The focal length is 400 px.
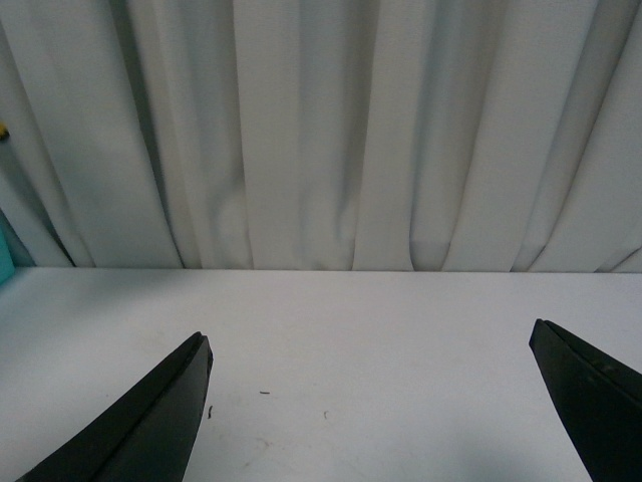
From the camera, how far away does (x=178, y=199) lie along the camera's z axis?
526 mm

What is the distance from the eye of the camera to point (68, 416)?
0.380 meters

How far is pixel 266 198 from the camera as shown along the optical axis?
0.501m

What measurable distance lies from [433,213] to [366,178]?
111mm

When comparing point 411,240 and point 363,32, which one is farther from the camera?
point 411,240

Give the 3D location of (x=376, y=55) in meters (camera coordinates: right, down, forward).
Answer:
(0.055, -0.187, 0.392)

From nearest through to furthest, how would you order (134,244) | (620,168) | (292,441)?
(292,441)
(620,168)
(134,244)

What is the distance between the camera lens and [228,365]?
434 mm

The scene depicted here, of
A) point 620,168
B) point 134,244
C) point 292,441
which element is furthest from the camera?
point 134,244

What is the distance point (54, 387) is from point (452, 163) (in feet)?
1.656

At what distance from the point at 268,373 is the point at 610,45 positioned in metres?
0.485

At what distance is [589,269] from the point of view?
565 mm

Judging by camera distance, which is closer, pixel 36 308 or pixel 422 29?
pixel 422 29

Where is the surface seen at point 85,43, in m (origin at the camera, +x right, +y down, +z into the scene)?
(-0.239, -0.205, 0.400)

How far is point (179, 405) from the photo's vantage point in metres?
0.085

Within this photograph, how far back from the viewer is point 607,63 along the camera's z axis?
0.410m

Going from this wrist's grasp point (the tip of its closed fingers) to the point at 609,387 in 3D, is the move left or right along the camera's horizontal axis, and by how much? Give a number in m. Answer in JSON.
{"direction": "right", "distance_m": 0.045}

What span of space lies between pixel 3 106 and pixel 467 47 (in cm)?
52.3

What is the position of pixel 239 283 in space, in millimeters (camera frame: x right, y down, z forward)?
(-115, 53, 560)

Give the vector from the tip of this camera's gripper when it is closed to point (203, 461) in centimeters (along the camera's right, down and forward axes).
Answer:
(-11.0, 16.3, 24.1)

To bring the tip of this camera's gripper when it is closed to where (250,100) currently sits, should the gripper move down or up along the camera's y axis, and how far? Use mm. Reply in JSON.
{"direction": "up", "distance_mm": 177}

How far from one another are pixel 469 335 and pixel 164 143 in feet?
1.423

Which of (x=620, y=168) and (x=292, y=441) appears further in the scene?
(x=620, y=168)

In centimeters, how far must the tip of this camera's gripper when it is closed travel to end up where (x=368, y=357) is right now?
36.0

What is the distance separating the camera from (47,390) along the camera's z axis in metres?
0.407

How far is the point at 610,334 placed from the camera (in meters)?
0.472

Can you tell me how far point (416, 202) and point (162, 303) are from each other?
35.6 centimetres
